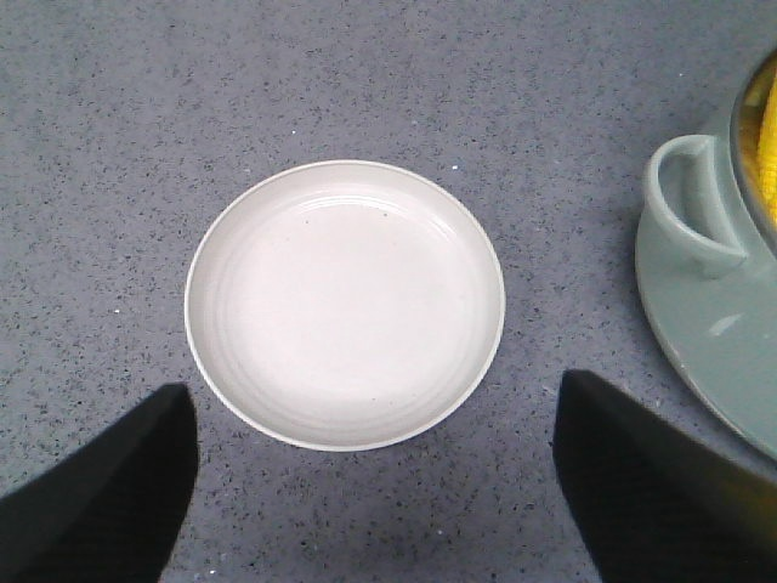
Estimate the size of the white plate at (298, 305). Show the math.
Actual span ≈ 19.1 cm
Edge pixels: (185, 305), (504, 305)
Span in pixels = 504 - 185 = 319 px
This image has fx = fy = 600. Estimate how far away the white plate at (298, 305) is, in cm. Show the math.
Distance = focal length · actual span / span in pixels = 600 · 19.1 / 319 = 35.9 cm
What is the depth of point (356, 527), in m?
0.33
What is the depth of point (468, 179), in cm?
44.4
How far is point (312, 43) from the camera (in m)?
0.51
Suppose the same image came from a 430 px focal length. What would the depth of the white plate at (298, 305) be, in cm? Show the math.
Distance = focal length · actual span / span in pixels = 430 · 19.1 / 319 = 25.7 cm
